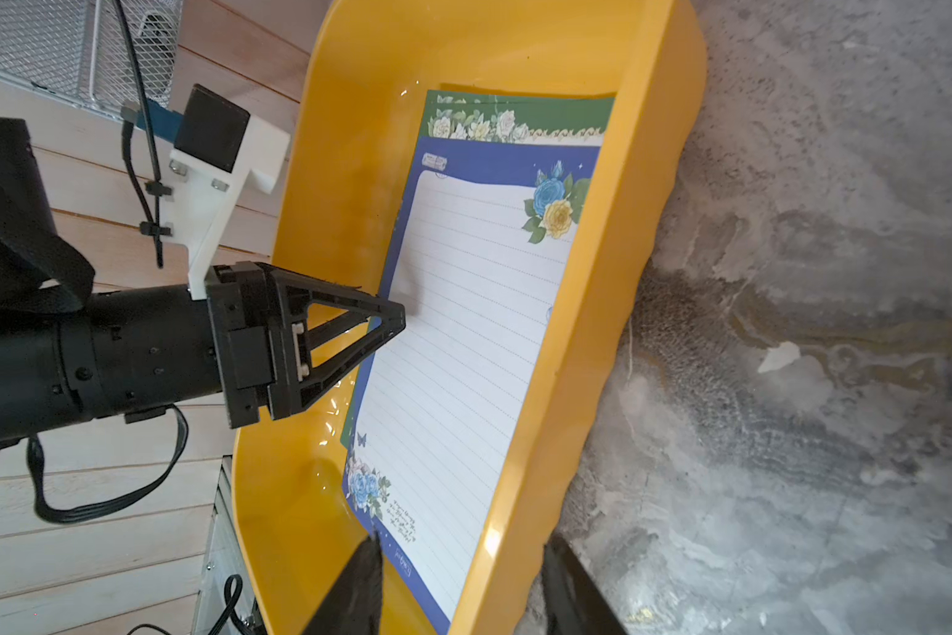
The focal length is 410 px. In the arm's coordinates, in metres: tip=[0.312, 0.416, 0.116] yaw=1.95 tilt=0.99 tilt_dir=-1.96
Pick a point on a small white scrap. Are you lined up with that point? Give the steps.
Small white scrap: at (785, 352)
Where the gripper would land if lowered straight down: (652, 498)
Error right in the picture ≈ 0.046 m
Error up in the picture ≈ 0.050 m
Picture right, in the arm's axes = (cos(yaw), sin(yaw)) = (cos(1.95), sin(1.95)) = (-0.370, 0.929)
Picture up, in the arm's axes = (-sin(yaw), cos(yaw)) = (-0.929, -0.370)
Move = error right × picture right + error up × picture up = 0.046 × (-0.370, 0.929) + 0.050 × (-0.929, -0.370) = (-0.063, 0.024) m
Goal = tip + move = (0.312, 0.416) + (-0.063, 0.024) = (0.249, 0.440) m
Length of the move = √((-0.063)² + 0.024²) = 0.067 m
Lined up (within 0.02 m)? 0.067 ≥ 0.02, so no
